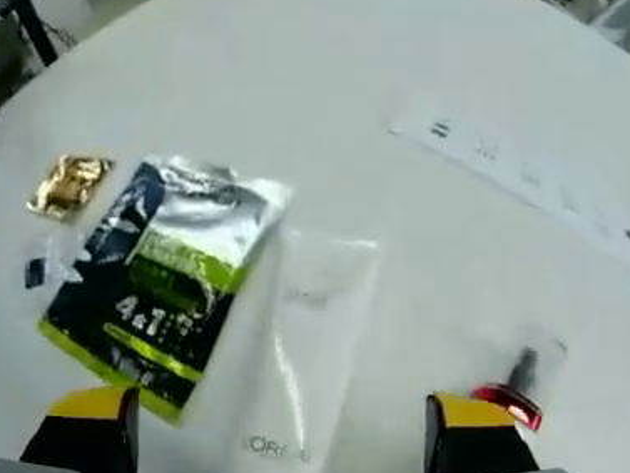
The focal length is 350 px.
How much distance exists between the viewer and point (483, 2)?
0.439m

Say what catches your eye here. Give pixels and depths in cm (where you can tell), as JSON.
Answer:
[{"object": "small gold sachet", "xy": [66, 184], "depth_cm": 23.4}, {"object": "white tube", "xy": [284, 413], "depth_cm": 14.9}, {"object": "dark green packet", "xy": [161, 281], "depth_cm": 19.5}, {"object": "red band", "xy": [512, 393]}, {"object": "white worktop", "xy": [381, 49], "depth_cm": 32.8}]

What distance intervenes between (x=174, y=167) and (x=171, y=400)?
0.161m

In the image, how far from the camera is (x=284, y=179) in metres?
0.237

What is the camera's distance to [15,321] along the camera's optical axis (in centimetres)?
17.6

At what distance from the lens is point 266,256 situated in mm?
207

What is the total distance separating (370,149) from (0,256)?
0.309m

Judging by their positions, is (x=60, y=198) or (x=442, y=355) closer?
(x=442, y=355)

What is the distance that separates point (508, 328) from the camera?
0.619 feet

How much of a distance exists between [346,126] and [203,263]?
0.151m

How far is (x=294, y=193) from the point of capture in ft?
0.760

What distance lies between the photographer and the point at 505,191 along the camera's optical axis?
0.240 metres

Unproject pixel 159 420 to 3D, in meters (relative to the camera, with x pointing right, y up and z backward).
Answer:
(-0.080, -0.100, -0.158)

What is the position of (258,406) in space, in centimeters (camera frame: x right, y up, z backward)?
(-2.5, -8.3, -15.5)

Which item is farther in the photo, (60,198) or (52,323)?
(60,198)

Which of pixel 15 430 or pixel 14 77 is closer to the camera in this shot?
pixel 15 430

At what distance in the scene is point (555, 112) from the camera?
0.971 ft

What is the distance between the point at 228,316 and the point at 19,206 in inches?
8.71
